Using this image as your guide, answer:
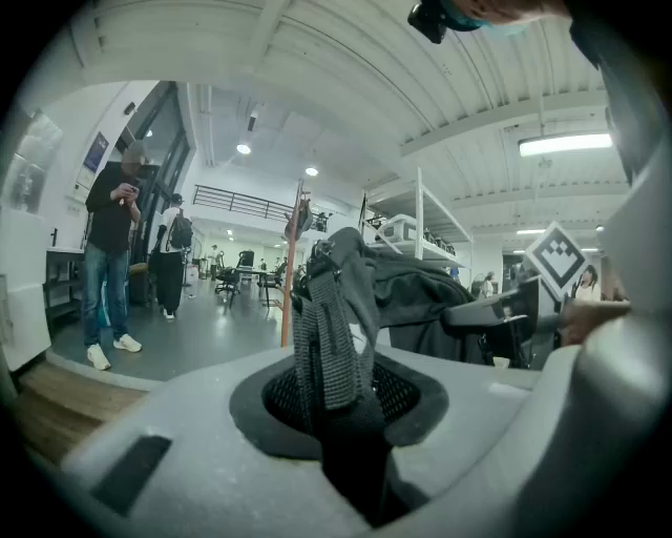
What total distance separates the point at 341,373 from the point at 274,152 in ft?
22.272

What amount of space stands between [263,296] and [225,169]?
5.124 m

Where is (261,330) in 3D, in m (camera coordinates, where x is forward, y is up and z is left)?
(2.008, -0.905, 1.039)

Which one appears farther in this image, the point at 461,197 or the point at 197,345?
the point at 461,197

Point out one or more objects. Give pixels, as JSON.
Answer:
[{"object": "webbing strap", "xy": [323, 346]}]

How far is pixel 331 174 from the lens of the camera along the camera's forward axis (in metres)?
6.234

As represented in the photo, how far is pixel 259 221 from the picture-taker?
229.87 inches

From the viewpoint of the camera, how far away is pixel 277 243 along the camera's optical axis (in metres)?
6.465

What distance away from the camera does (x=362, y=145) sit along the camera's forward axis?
5.161 ft

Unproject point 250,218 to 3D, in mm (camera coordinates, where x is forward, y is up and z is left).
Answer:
(5616, 1881, 3357)

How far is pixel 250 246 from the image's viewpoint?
19.212ft

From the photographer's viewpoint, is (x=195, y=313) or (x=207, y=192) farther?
(x=207, y=192)

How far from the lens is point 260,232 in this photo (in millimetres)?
5999

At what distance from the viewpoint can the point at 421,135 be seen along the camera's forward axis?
1.459 m

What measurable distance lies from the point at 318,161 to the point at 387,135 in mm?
4794

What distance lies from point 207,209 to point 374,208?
609.0cm

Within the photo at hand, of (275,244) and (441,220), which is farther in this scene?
(275,244)

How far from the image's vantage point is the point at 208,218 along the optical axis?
4666 mm
